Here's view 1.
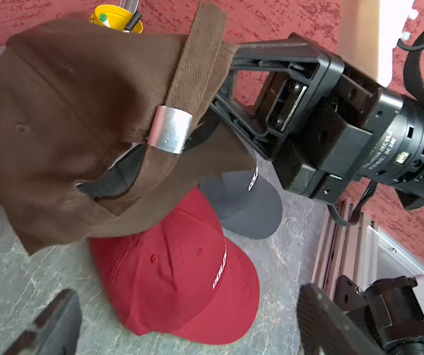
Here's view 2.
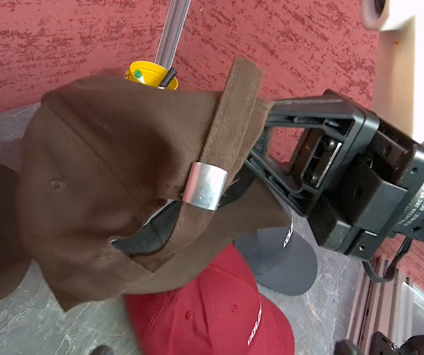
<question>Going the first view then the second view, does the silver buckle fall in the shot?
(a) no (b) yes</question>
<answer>(b)</answer>
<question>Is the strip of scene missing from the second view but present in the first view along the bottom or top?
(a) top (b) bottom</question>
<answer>(b)</answer>
